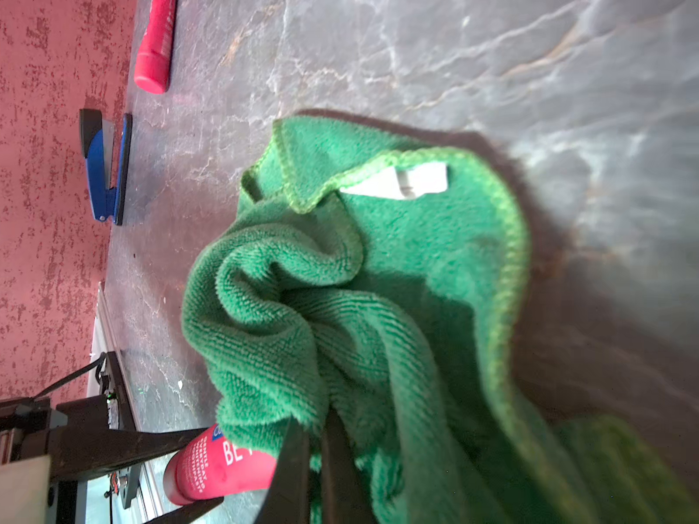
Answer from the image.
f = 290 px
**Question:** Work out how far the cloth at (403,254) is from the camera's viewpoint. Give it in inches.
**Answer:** Its depth is about 3.8 in.

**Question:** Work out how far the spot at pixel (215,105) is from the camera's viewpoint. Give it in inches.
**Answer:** Its depth is about 8.2 in.

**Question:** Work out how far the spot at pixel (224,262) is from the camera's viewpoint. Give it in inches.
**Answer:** Its depth is about 3.9 in.

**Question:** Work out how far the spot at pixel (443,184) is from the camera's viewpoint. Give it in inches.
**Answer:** Its depth is about 3.4 in.

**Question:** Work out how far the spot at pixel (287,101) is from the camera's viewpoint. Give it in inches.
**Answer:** Its depth is about 5.8 in.

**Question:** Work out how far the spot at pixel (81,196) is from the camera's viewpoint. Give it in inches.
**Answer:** Its depth is about 19.1 in.

